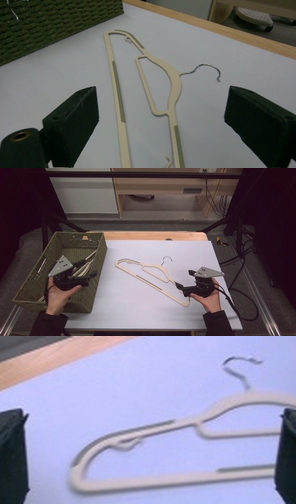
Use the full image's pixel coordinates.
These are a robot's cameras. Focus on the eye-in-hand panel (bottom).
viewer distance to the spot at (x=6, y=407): 40.8 cm.
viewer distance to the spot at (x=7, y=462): 8.3 cm.
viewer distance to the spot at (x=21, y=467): 9.3 cm.
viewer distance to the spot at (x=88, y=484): 32.5 cm.
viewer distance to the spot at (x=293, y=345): 53.1 cm.
